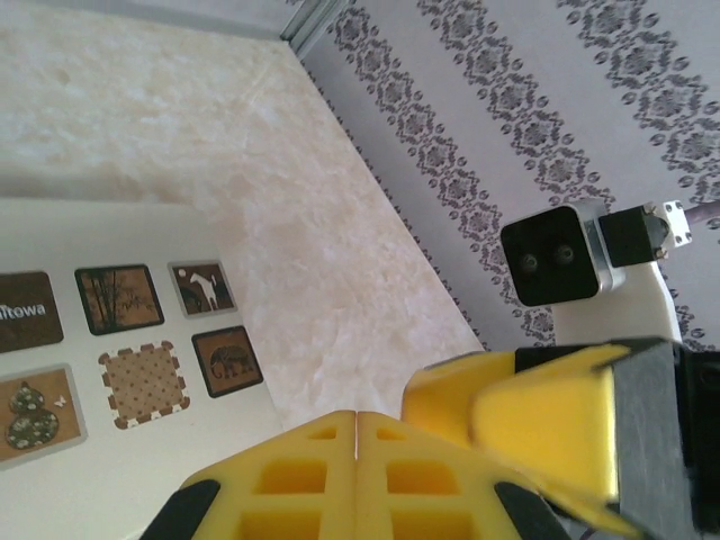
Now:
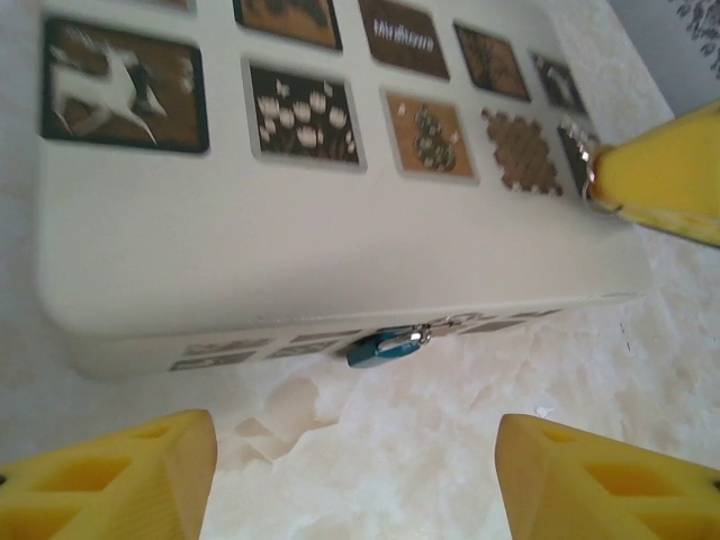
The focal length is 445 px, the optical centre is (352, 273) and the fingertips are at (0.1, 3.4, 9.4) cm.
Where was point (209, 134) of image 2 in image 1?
out of view
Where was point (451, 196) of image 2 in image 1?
[49, 467]
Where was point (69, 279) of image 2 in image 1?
out of view
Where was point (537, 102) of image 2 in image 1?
[171, 320]
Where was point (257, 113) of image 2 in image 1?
out of view
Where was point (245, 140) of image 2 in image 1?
out of view
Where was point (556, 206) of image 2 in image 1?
[180, 421]
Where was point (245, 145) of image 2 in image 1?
out of view
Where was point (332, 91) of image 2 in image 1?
out of view
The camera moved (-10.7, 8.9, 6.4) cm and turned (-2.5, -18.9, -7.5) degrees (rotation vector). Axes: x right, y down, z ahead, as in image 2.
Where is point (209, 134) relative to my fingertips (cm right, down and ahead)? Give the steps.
In image 1: out of view, so can't triangulate
Depth by eye ≈ 12.2 cm
Right of the camera = (x - centre x) * depth / focal length = (209 - 352) * 12.2 / 445 = -3.9 cm
Down from the camera = (y - centre y) * depth / focal length = (134 - 273) * 12.2 / 445 = -3.8 cm
From the fingertips = (right, down, depth) - fingertips = (-3.9, -3.8, 12.2) - (0.1, 3.4, 9.4) = (-4.0, -7.2, 2.8) cm
Between the fingers? no
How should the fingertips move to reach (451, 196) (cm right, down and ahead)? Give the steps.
In image 1: (49, 467)
Lens distortion: small
Corrected for the turn = (49, 467) rotated by (2.5, 18.9, 7.5) degrees = (215, 392)
Parallax in x = 215 - 451 = -236 px
Pixels from centre = 215 - 352 = -137 px
Depth = (focal length * move right - pixels from centre * move ahead) / parallax = (445 * (-10.7) - (-137) * 6.4) / (-236) = (-4761.5 - (-876.8)) / (-236) = -3884.7 / (-236) = 16.5 cm
Right of the camera = (x - centre x) * depth / focal length = (451 - 352) * 16.5 / 445 = 3.7 cm
Down from the camera = (y - centre y) * depth / focal length = (196 - 273) * 16.5 / 445 = -2.9 cm
From the fingertips = (right, down, depth) - fingertips = (3.7, -2.9, 16.5) - (0.1, 3.4, 9.4) = (3.6, -6.3, 7.1) cm
Between the fingers? no
